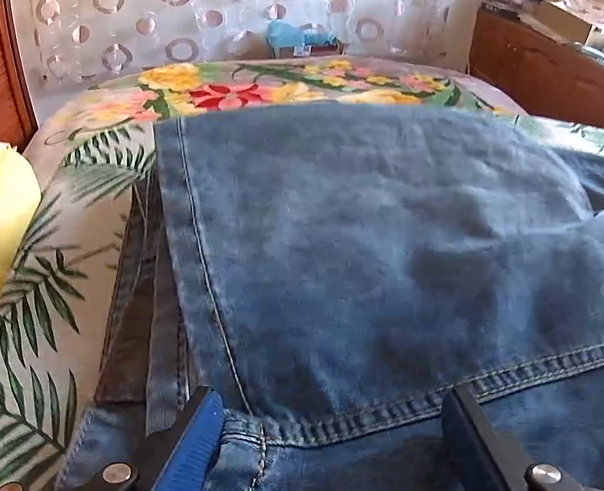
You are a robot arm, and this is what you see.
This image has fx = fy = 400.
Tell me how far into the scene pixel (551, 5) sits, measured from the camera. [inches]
Approx. 52.7 in.

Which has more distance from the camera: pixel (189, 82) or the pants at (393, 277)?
Pixel (189, 82).

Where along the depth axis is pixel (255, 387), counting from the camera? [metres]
Approx. 0.119 m.

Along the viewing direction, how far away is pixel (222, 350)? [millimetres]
Approx. 127 mm.

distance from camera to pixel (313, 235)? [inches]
Approx. 6.3 in.

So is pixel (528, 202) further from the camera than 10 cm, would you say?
Yes.

